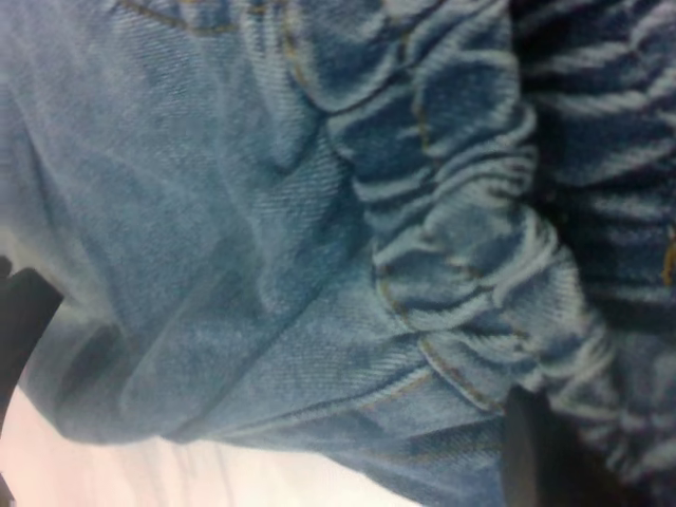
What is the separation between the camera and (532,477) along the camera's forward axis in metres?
0.091

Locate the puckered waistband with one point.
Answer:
(453, 210)

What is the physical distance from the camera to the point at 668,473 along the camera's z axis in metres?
0.107

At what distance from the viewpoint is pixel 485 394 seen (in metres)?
0.121

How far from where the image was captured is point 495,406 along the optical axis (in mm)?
119

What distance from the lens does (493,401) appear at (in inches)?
4.70

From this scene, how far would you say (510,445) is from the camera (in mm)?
103
